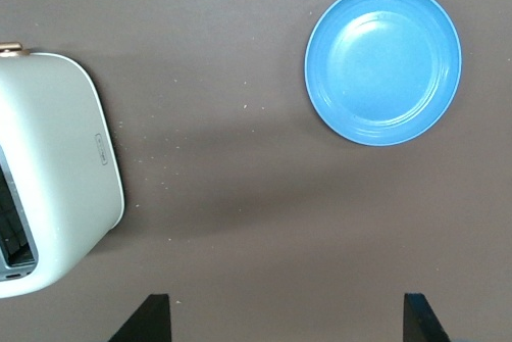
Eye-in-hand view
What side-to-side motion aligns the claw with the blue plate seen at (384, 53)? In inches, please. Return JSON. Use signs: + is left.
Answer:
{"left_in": -3.9}
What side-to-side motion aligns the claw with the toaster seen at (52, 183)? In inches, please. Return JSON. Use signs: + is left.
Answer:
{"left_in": 9.1}
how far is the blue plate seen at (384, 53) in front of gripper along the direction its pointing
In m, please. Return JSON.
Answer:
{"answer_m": 0.350}
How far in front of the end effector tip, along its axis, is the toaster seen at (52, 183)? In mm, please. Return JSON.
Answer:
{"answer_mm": 201}
